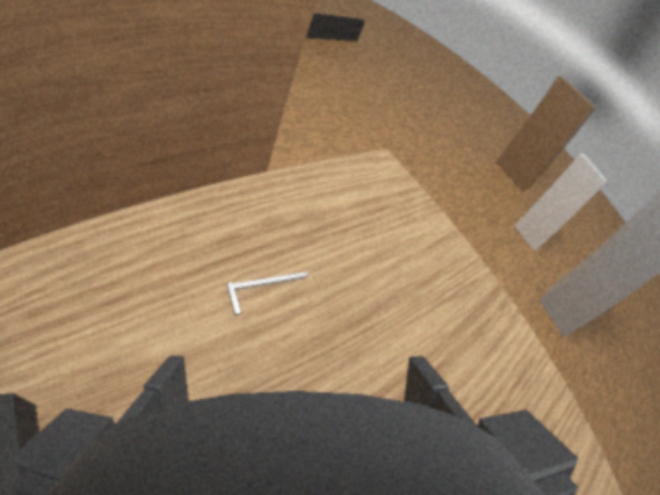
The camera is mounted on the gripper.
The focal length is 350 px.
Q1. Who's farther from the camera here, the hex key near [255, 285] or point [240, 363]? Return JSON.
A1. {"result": "hex key near [255, 285]"}

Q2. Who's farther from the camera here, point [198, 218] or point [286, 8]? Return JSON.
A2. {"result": "point [286, 8]"}

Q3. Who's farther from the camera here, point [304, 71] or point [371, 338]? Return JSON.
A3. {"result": "point [304, 71]"}

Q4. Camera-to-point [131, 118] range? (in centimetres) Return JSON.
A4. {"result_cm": 50.3}

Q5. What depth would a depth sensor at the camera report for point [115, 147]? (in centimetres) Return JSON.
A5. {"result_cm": 52.6}

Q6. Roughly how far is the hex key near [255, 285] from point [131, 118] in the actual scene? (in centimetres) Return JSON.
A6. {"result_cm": 41.8}

